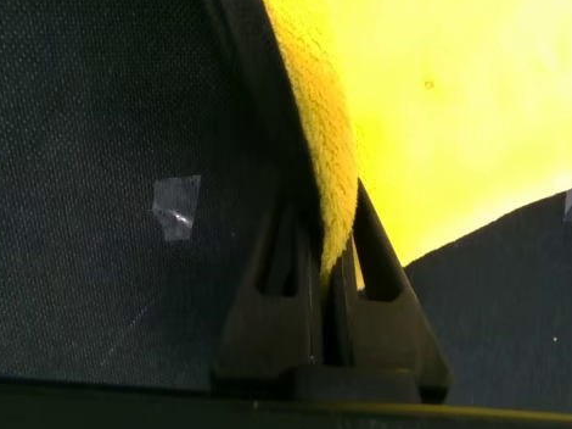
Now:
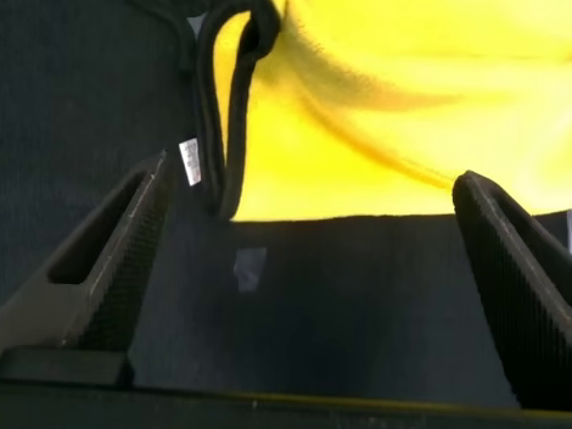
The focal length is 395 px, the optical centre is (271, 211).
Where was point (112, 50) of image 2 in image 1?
out of view
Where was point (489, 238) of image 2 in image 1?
on the gripper
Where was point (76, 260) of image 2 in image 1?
on the gripper
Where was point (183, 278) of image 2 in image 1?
[68, 230]
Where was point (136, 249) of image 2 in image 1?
on the gripper
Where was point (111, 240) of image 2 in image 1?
on the gripper
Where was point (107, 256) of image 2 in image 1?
on the gripper
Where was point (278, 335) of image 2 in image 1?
[229, 299]
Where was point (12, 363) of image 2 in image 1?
on the gripper
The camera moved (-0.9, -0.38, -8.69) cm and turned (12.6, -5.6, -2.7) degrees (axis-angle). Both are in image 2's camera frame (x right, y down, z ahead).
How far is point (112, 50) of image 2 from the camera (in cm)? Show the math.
Same point in image 1: out of view, so can't triangulate
Depth ≈ 21.7 cm
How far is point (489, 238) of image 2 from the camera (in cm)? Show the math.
Same point in image 1: it moves with the camera, so can't triangulate
Depth ≈ 10.0 cm
